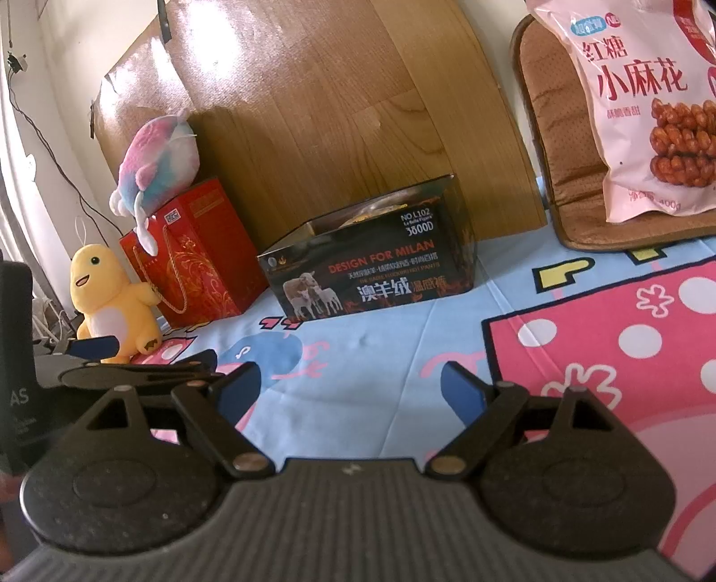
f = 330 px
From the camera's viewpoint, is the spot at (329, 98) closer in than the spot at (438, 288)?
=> no
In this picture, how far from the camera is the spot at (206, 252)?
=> Roughly 422 mm from the viewpoint.
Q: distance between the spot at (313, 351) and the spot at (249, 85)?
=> About 337 mm, straight-line.
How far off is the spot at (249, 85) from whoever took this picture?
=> Estimated at 355 mm.
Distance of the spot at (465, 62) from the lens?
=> About 251 mm from the camera.
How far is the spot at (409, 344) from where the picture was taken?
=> Looks like 232 mm.
